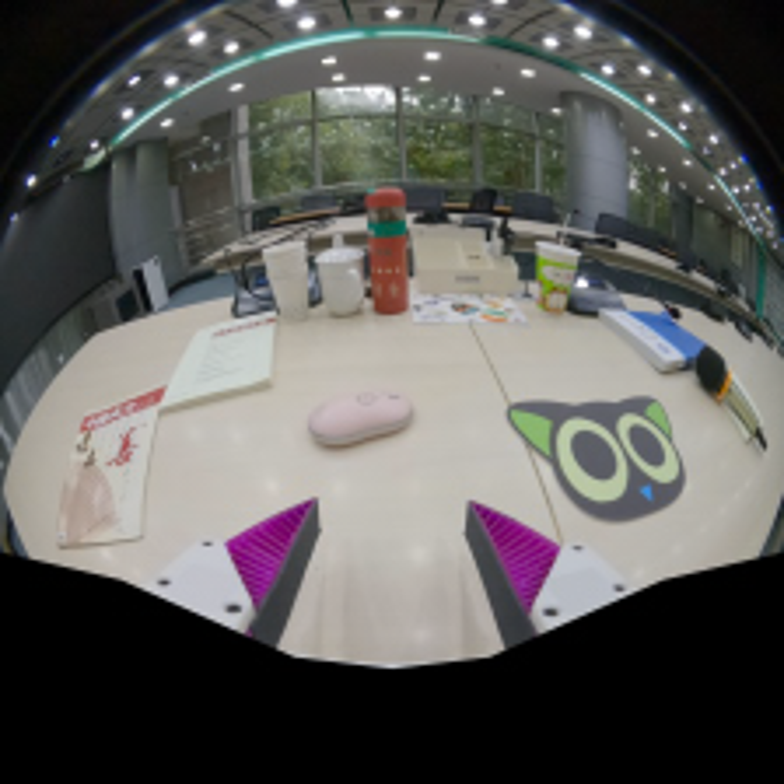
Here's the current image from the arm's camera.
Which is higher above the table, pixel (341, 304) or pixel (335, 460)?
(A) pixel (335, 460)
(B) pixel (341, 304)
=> (B) pixel (341, 304)
